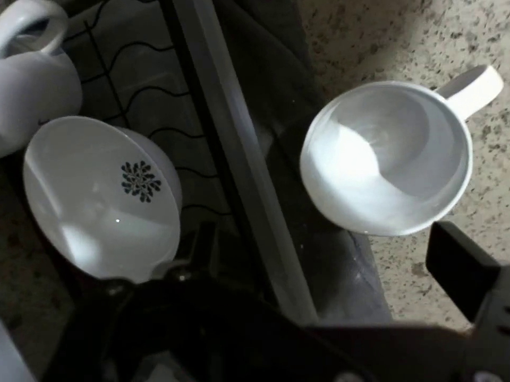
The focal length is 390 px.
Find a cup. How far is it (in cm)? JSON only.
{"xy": [385, 158], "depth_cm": 34.0}
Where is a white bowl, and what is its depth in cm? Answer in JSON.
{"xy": [100, 174], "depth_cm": 35.9}
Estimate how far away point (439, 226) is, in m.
0.151
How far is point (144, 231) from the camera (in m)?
0.372
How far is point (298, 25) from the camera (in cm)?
32.3
